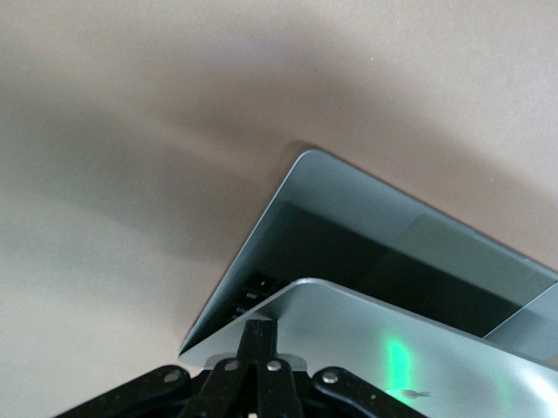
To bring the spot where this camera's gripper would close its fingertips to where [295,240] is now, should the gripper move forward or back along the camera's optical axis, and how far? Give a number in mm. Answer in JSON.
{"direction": "forward", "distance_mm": 50}

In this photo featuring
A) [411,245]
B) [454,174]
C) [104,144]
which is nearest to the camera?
[104,144]

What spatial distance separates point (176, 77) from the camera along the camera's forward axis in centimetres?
16.1

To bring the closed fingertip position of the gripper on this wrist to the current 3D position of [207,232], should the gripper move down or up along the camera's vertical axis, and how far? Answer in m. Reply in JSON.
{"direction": "up", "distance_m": 0.050}

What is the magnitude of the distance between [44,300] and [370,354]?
22.5cm

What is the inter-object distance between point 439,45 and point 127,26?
0.470 feet

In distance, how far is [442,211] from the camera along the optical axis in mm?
213

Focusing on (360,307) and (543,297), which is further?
(543,297)

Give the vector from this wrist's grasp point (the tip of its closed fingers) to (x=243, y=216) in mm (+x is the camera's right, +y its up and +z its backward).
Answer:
(-13, 60, -43)

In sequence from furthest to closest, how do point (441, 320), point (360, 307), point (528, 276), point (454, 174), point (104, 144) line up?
point (441, 320) > point (528, 276) > point (454, 174) > point (104, 144) > point (360, 307)

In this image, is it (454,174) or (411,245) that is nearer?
(454,174)

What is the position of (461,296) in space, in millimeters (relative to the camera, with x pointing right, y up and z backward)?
(136, -63, -253)

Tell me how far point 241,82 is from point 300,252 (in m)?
0.110

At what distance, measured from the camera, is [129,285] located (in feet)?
0.769

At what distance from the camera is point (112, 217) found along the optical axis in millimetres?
203

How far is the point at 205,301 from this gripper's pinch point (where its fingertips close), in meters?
0.096

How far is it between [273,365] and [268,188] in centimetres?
10.5

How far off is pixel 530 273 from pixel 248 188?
0.214 meters

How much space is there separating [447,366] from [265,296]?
0.392 feet

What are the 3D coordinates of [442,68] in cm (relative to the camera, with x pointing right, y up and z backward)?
(7.9, 7.1, -16.5)

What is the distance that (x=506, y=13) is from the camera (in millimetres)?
152

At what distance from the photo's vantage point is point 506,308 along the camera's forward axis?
0.867 feet

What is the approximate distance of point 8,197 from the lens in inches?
7.53

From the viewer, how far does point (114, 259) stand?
0.221 m

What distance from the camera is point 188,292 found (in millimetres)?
241

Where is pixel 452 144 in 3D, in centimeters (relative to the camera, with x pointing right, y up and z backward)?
(9.6, 3.8, -18.7)
